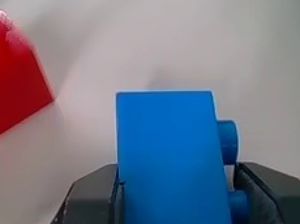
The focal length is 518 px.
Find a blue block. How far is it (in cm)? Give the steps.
Position in the image: (170, 176)
Endpoints: (124, 183), (225, 175)
Span in the image = √((225 − 124)² + (183 − 175)²) = 101 px
Real span ≈ 1.8 cm
Depth = focal length × real span ÷ span in the image = 518 × 1.8 ÷ 101 = 9.2 cm
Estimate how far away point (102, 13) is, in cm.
14.0
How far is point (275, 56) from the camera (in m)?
0.12
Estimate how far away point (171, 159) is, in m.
0.09
